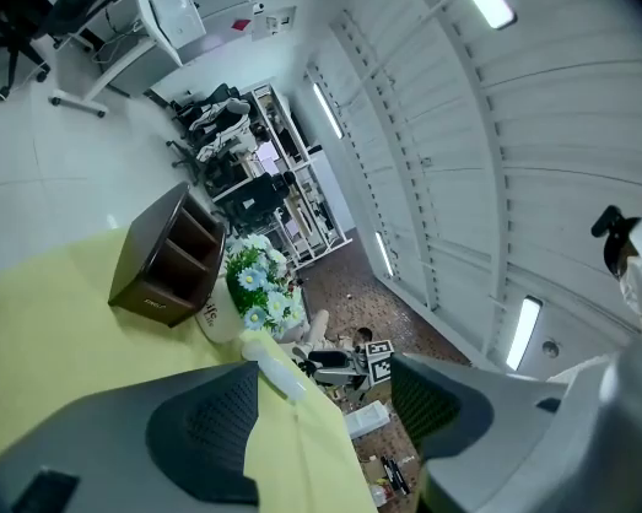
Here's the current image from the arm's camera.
> camera distance: the spray bottle at column 279, row 370 less than the spot at column 185, row 122?
[a] No
[b] Yes
[b]
> What depth does the camera see the spot at column 235, row 340 at?
[a] 6.0ft
[b] 1.1ft
[c] 3.4ft
[d] 1.9ft
[b]
> Give the 3D distance separating the spot at column 403, row 214 and the spot at column 235, row 340.
[a] 11.4ft
[b] 19.4ft
[c] 6.8ft
[d] 4.0ft
[a]
> Find the distance between the spot at column 406, row 339 and the spray bottle at column 279, row 370.
[a] 24.1ft
[b] 5.6ft
[c] 2.7ft
[d] 11.6ft
[d]
> Tell me which of the spot at column 403, row 214 and the spot at column 463, row 172 is more distant from the lens.
[a] the spot at column 403, row 214
[b] the spot at column 463, row 172
[a]
> Range to the spot at column 235, row 107?
[a] 5.2ft
[b] 3.1ft
[a]
> Tell me how far into the scene the spot at column 406, row 339 sits, measured from the camera.
[a] 20.5ft
[b] 10.3ft
[b]
> What's the depth of the spot at column 259, row 152 in this frame?
[a] 9.6ft
[b] 4.7ft
[c] 2.3ft
[d] 1.2ft
[a]
